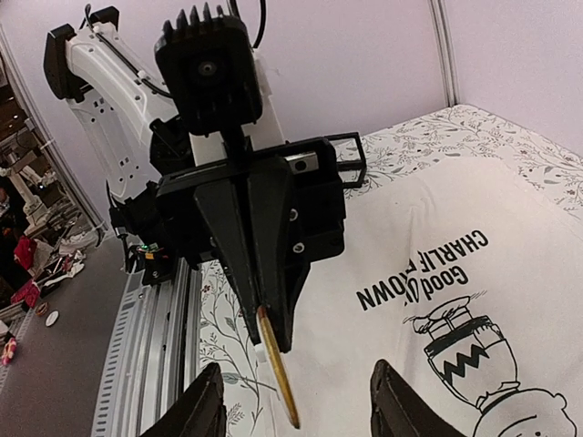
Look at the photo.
How far does the surface at (430,400) lie from the point of view of this shot? No need to be exact. About 23 cm
What distance separates the surface at (365,423) from the camera? No need to be exact. About 23 cm
Which is farther away in this picture, the surface at (428,115) or the surface at (37,209)? The surface at (37,209)
How far away from the viewer does the surface at (456,379) sit? No need to be exact. About 23 cm
Distance of the surface at (442,160) from the lens? No need to be exact. About 52 cm
Compute the norm of the vector from the surface at (37,209) to the surface at (456,379). No need to be exact. About 151 cm
From the camera, how far is the surface at (169,279)? No need to be exact. About 50 cm
